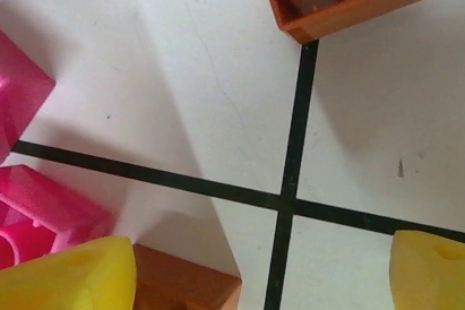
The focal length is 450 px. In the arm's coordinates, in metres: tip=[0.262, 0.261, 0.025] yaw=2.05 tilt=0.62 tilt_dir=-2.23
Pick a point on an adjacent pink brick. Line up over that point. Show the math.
Adjacent pink brick: pixel (3, 238)
Going straight down, the gripper lands at: (279, 241)
Offset right in the image: about -0.064 m
Offset up in the image: about 0.002 m
Image right, in the arm's axes = (cos(yaw), sin(yaw)) = (cos(2.05), sin(2.05)) = (-0.461, 0.887)
Image up, in the arm's axes = (-sin(yaw), cos(yaw)) = (-0.887, -0.461)
Move = offset right * image right + offset up * image up = -0.064 * (-0.461, 0.887) + 0.002 * (-0.887, -0.461) = (0.028, -0.058) m
Goal = tip + move = (0.262, 0.261) + (0.028, -0.058) = (0.290, 0.203) m
Length of the move = sqrt(0.028^2 + (-0.058)^2) = 0.064 m
Lined up before moving (within 0.02 m)? 0.064 >= 0.02, so no
